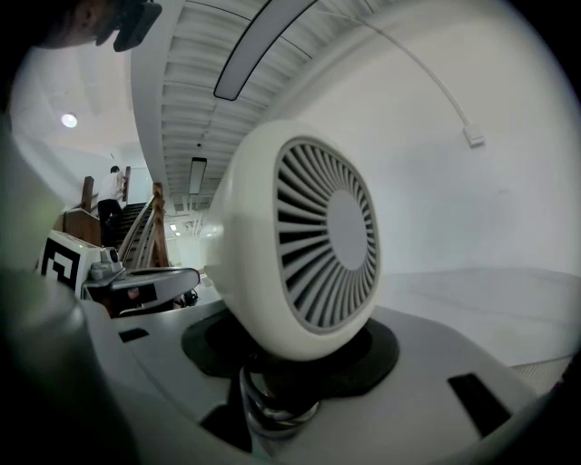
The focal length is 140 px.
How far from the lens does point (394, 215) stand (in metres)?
0.533

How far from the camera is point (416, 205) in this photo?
0.453 m

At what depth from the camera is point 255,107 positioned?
1.209 metres

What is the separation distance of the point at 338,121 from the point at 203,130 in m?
1.612

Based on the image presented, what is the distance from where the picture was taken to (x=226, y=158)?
2.068 m

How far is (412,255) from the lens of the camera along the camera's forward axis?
495mm

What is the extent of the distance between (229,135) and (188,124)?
56.6cm

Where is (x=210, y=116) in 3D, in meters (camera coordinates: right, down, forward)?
(-0.907, -1.250, 1.123)

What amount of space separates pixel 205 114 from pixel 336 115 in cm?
141.3

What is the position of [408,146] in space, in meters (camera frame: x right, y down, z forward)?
(0.481, -0.344, 0.413)

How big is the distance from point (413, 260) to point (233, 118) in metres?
2.055

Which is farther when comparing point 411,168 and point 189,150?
point 189,150

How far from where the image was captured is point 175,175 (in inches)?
75.43

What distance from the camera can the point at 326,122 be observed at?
2.138 feet

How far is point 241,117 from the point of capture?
130.5 cm

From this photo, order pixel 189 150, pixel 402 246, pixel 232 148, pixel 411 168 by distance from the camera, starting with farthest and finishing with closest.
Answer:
pixel 232 148, pixel 189 150, pixel 402 246, pixel 411 168

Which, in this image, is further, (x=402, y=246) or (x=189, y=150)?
(x=189, y=150)
